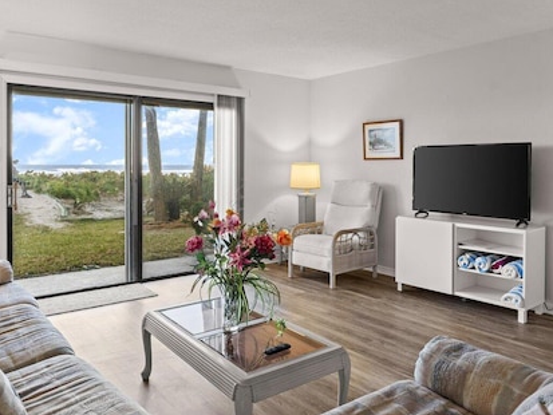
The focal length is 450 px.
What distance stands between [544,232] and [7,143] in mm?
4882

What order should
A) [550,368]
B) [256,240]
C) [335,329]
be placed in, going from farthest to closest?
[335,329], [550,368], [256,240]

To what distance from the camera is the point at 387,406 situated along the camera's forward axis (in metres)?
1.68

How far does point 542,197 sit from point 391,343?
199cm

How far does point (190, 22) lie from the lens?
3.63m

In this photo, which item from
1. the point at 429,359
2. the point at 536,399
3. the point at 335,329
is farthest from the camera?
the point at 335,329

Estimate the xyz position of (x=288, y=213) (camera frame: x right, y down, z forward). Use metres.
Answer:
(0.16, 0.07, 6.23)

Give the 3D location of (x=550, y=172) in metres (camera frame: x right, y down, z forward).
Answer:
(2.40, -0.32, 4.02)

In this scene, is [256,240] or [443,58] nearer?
[256,240]

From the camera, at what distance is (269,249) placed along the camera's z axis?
255 cm

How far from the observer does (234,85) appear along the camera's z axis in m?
5.46

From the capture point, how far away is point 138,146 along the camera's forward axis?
4784 mm

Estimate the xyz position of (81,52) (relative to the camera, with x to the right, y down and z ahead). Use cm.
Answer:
(-191, -151, 430)

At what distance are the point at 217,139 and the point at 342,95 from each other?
173 cm

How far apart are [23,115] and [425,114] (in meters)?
4.08

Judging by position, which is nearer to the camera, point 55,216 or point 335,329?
point 335,329

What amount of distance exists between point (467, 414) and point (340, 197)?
13.4 ft

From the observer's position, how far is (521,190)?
398cm

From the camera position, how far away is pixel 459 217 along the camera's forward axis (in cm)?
466

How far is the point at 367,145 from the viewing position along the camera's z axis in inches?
218

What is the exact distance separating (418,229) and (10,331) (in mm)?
3615

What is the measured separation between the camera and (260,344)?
93.8 inches

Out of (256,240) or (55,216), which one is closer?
(256,240)
